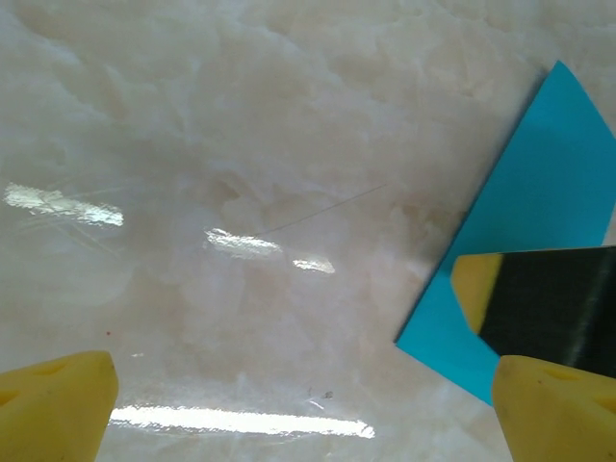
Question: How much further along its pointing direction must the tool tip go to reach the level of the part-folded teal paper near (x=546, y=196)? Tell me briefly.
Answer: 5.8 inches forward.

Question: how far is the part-folded teal paper near (x=546, y=196) off the gripper centerline, left or right? Tell me briefly.
Answer: 5.8 inches right, roughly.

